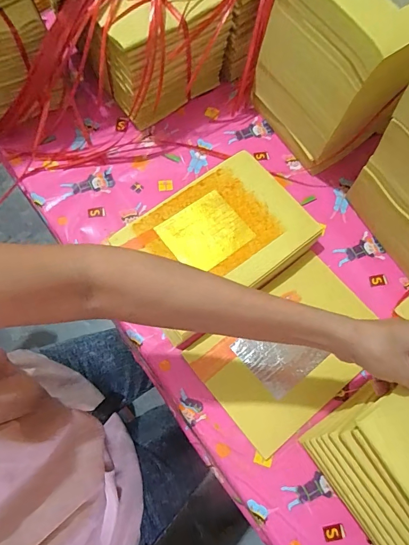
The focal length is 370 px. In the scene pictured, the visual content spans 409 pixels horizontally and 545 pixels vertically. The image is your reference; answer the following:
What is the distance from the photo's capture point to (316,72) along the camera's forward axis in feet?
1.540

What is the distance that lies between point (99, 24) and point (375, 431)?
55.7 centimetres

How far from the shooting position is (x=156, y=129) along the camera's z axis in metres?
0.586

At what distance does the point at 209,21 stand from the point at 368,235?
0.350 meters

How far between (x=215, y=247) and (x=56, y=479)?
307 mm

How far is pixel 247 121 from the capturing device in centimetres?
59.5

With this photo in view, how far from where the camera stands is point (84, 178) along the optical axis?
55.3 centimetres

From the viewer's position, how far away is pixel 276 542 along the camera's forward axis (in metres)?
0.380

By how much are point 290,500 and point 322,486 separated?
4.2 centimetres

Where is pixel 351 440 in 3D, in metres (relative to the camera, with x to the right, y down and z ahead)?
(0.142, 0.164, 0.340)

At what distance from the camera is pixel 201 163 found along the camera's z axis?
1.872ft

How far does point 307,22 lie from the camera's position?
0.444 m

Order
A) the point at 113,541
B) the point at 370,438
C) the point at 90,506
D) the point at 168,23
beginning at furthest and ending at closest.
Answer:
the point at 168,23 → the point at 113,541 → the point at 370,438 → the point at 90,506

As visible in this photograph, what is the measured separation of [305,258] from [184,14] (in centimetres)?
34.1

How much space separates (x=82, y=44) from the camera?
19.87 inches

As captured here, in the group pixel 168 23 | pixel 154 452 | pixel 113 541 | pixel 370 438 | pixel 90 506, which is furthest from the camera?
pixel 154 452

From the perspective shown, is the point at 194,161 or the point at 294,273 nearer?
the point at 294,273

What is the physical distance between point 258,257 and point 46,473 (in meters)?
0.326

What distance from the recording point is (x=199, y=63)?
54.9 centimetres

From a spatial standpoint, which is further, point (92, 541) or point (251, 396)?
point (251, 396)

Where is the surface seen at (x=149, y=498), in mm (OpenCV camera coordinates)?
(-80, 335, 514)

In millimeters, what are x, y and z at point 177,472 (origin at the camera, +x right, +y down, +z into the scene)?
(-43, 314, 547)

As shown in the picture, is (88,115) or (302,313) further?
(88,115)
